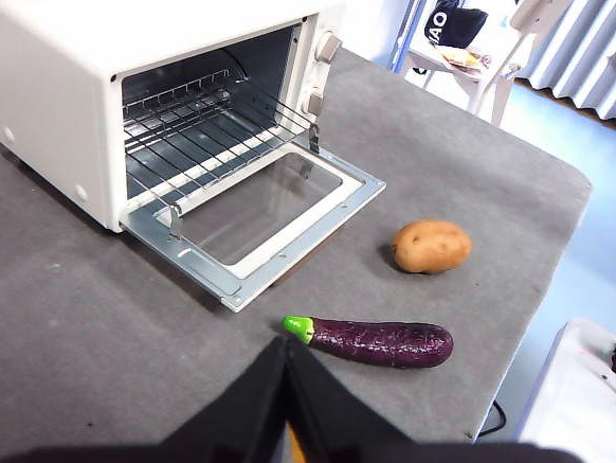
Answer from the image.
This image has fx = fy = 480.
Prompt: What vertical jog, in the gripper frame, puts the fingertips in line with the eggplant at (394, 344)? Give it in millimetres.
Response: 171 mm down

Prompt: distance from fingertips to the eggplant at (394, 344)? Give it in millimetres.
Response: 357 mm

